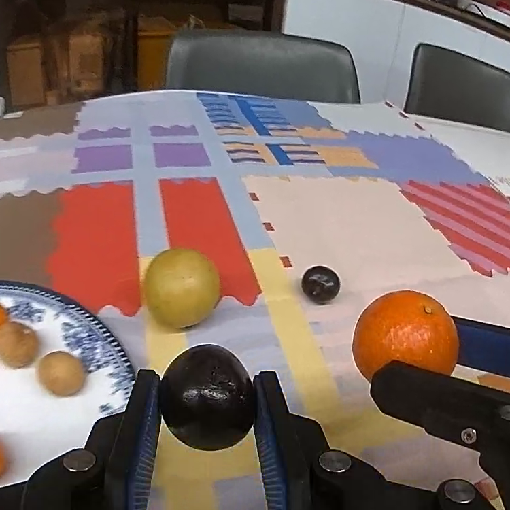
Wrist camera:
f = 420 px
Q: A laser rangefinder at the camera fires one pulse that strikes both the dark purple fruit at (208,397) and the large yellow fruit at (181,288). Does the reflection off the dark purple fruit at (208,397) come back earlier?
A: Yes.
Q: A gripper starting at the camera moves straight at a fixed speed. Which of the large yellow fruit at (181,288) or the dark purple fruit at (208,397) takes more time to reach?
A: The large yellow fruit.
